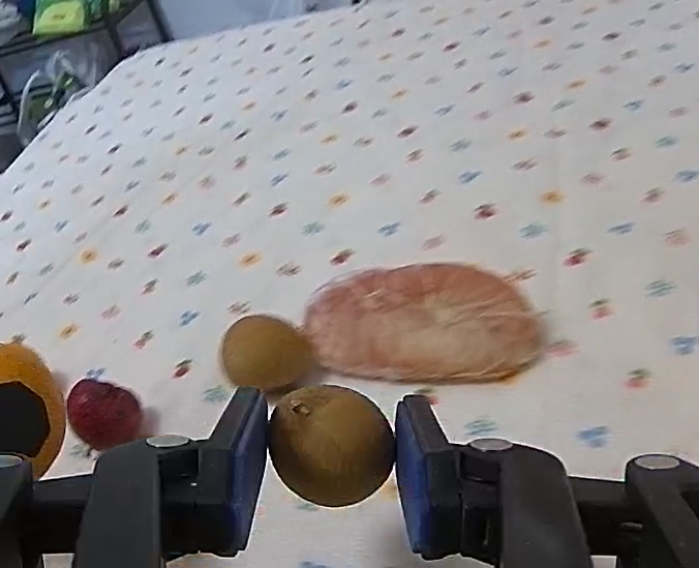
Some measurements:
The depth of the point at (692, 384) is 20.2 centimeters.
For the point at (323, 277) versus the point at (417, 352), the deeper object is the point at (323, 277).
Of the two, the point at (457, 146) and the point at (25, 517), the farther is the point at (457, 146).
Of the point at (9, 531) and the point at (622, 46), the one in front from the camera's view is the point at (9, 531).
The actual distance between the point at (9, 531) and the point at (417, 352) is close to 16.3 centimeters.
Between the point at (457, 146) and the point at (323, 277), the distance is 9.0 centimeters.
